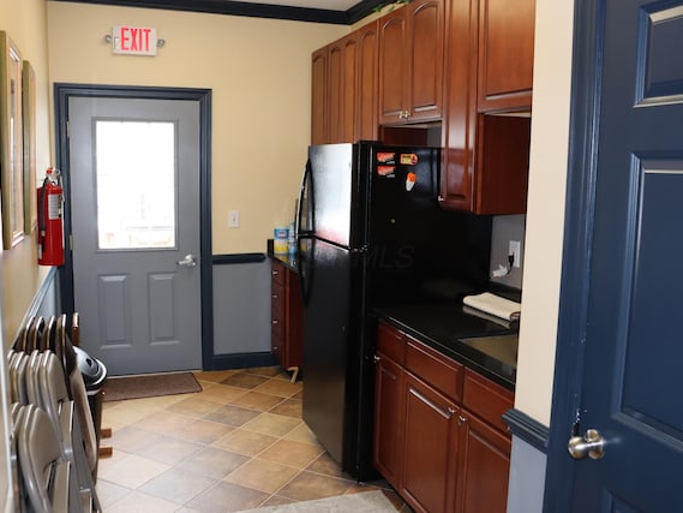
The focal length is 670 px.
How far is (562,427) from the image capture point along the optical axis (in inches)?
67.3

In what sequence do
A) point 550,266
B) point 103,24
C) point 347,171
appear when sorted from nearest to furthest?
point 550,266, point 347,171, point 103,24

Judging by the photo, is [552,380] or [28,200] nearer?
[552,380]

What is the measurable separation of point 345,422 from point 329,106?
224 cm

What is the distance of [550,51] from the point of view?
1.74 meters

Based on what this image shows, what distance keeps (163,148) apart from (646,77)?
12.6 feet

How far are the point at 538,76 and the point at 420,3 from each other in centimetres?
164

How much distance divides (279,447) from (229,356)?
143 centimetres

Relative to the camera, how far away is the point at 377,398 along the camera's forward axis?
3241 mm

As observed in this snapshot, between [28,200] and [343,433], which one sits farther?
[343,433]

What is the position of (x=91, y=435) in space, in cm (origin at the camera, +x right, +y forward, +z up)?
(-88, 235, -63)

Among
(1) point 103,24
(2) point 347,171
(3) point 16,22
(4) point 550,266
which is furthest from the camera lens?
(1) point 103,24

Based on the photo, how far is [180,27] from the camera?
15.2ft

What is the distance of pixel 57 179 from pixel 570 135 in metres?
2.94

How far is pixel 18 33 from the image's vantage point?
8.81 feet

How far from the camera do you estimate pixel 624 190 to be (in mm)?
1499

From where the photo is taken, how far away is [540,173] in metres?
1.80

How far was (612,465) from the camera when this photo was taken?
5.13ft

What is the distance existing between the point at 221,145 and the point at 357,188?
205 centimetres

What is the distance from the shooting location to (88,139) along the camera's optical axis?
4.54m

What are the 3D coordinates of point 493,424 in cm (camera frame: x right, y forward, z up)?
(52, 230, -58)

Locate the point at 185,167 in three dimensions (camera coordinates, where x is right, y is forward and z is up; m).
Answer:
(-1.12, 4.77, 0.64)

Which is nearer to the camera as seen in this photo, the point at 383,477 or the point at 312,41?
the point at 383,477
